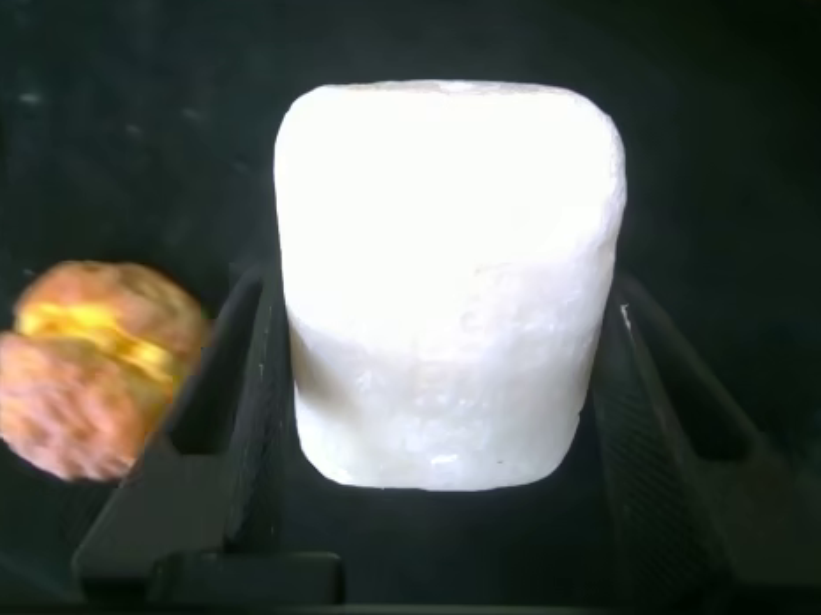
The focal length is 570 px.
Q: What's the depth of the white soap-like block at pixel (451,180) in this frame? Roughly is fine. Reply in plain English.
A: The depth is 97mm.
Q: is the white soap-like block at pixel (451,180) thinner than 40mm across
(Y/N)
A: N.
